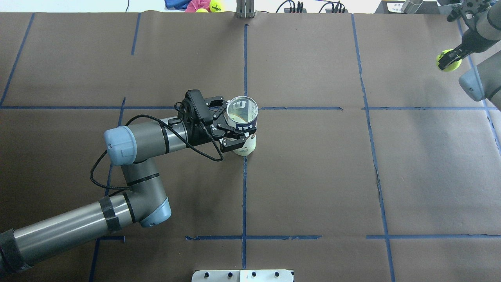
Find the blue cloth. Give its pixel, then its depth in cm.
(181, 4), 117.2 cm
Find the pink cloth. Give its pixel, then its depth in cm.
(193, 5), 115.9 cm
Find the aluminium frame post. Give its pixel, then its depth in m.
(245, 8), 0.990 m
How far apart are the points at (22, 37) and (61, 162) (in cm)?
52.8
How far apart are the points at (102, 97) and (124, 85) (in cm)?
7.9
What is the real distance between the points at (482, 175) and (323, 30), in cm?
69.6
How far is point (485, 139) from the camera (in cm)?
86.5
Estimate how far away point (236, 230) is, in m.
0.761
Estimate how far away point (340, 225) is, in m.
0.767
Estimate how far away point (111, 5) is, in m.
1.194
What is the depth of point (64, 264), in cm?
72.7
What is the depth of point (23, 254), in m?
0.498
